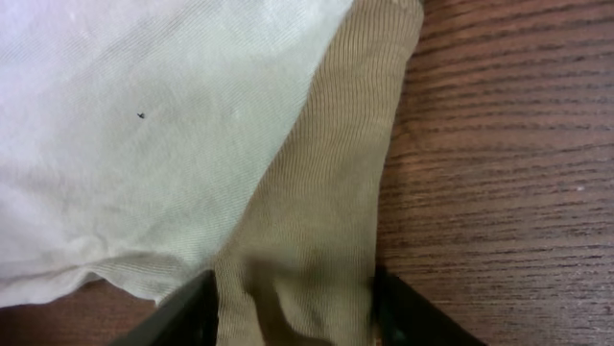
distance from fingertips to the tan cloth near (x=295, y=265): 7 mm
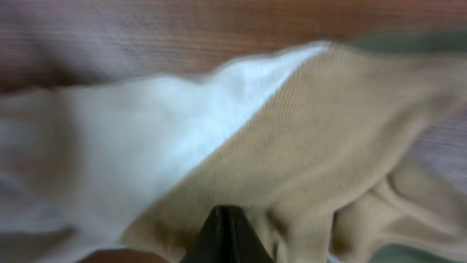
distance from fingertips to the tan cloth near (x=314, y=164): 42 mm
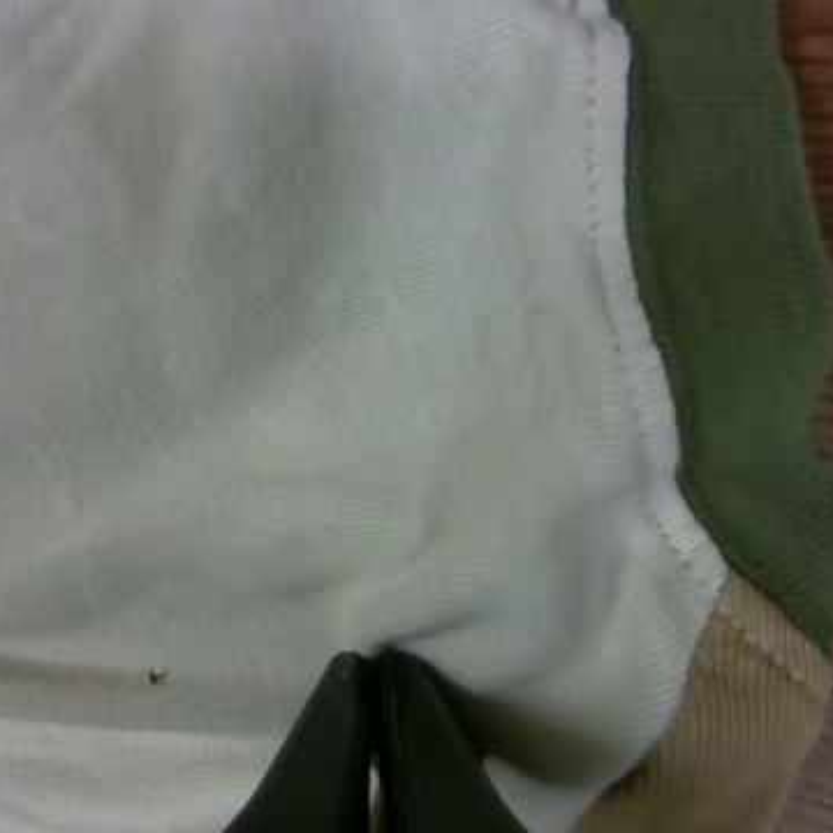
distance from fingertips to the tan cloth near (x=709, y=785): 39 mm
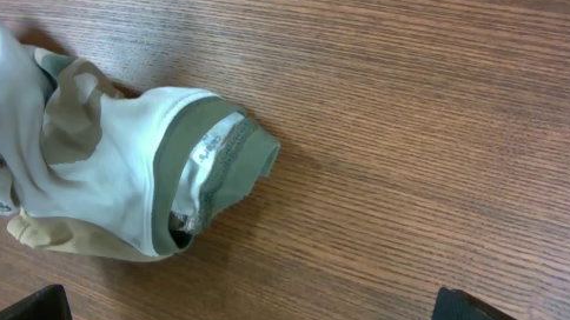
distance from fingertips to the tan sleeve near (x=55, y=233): 153 mm
